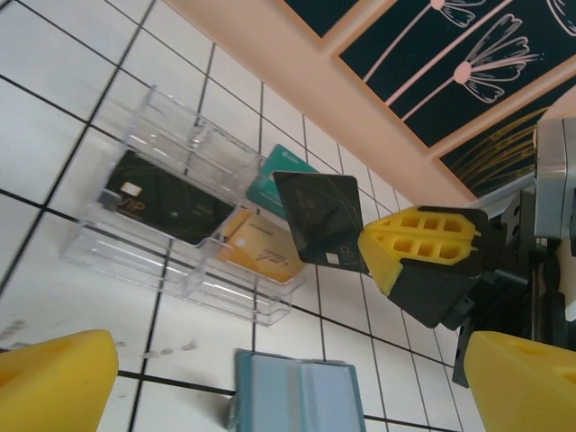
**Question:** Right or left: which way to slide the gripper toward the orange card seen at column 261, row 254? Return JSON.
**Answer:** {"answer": "left"}

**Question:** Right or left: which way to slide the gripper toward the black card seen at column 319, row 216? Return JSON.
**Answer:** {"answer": "right"}

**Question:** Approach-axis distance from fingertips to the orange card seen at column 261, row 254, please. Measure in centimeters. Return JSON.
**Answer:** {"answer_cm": 20.8}

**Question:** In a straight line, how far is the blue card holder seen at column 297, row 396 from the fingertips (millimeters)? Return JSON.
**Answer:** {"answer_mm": 266}

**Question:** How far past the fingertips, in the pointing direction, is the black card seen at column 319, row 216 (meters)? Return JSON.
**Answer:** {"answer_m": 0.132}

